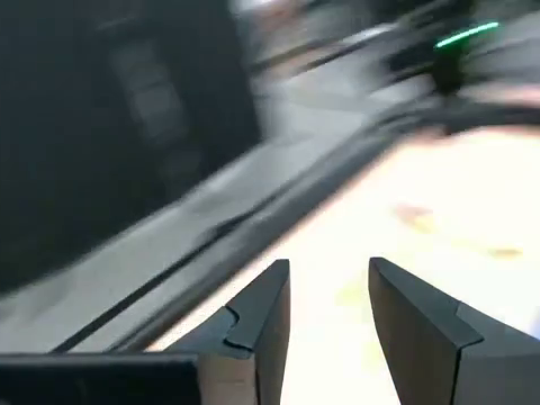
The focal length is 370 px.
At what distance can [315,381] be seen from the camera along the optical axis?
0.331 meters

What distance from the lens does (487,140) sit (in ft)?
1.975

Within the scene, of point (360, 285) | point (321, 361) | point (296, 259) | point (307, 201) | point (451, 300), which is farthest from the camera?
point (307, 201)

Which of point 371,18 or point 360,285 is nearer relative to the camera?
point 371,18

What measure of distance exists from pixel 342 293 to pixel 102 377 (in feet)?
1.286

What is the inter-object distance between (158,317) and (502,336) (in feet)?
1.390

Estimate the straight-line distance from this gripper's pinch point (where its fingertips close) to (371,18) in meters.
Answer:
0.262

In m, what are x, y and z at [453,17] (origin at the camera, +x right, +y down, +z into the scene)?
(0.157, -0.158, 0.301)

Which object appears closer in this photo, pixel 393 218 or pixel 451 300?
pixel 451 300

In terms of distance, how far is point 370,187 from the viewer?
1.847 feet

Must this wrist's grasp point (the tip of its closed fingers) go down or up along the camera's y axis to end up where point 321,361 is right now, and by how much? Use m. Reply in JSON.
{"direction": "down", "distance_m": 0.133}

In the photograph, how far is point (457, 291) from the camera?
0.373 metres

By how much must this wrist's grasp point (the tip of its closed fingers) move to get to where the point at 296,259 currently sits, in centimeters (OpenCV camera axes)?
(1.8, 5.3, 36.0)

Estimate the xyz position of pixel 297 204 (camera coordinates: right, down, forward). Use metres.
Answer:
(0.041, 0.003, 0.538)

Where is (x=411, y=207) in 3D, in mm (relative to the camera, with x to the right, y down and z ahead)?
(200, 7, 502)

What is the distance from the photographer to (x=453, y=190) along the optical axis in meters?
0.511

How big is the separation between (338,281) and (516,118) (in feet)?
1.585

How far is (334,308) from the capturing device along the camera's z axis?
39.2 cm

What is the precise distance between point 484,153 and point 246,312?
618 millimetres

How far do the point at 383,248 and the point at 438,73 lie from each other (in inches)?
8.50

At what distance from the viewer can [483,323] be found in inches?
2.47

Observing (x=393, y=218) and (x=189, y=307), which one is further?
(x=393, y=218)

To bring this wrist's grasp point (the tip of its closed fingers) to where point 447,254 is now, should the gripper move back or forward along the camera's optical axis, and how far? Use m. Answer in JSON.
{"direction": "forward", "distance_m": 0.308}

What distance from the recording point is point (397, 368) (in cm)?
8.2

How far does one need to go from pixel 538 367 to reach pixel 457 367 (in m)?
0.019

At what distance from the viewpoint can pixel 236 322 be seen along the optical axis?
6.8 centimetres

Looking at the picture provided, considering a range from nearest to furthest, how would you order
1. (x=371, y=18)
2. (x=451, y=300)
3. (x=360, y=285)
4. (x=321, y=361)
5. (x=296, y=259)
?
(x=451, y=300), (x=371, y=18), (x=321, y=361), (x=360, y=285), (x=296, y=259)
